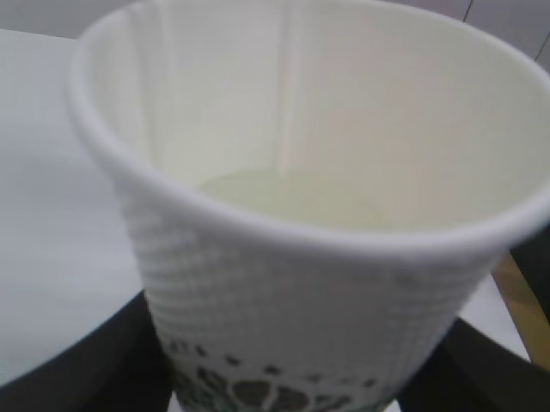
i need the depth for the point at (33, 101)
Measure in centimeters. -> about 28.7 centimeters
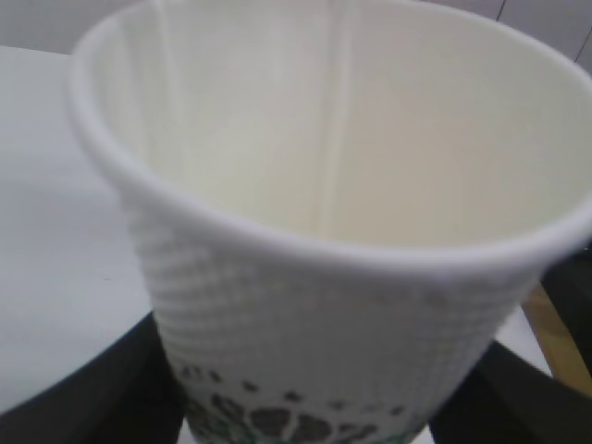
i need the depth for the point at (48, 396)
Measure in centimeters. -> about 6.7 centimeters
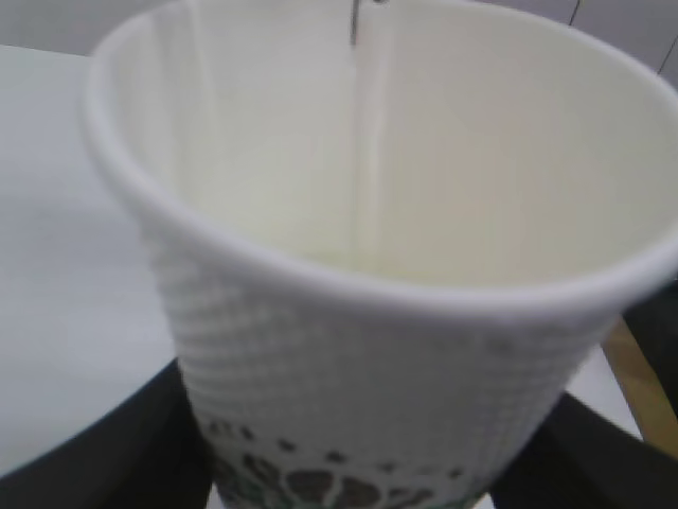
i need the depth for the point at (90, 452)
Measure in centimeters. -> about 6.7 centimeters
